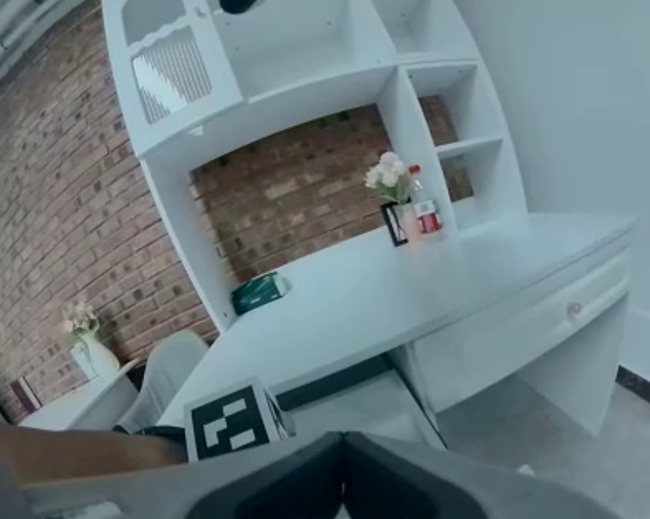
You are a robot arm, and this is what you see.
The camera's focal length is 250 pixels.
| real distance the white counter @ (477, 271) to the spot at pixel (303, 248) | 668 mm |
| real distance the spot at pixel (361, 395) to the spot at pixel (209, 172) | 909 mm |
| real distance the spot at pixel (270, 311) to the spot at pixel (525, 333) | 603 mm |
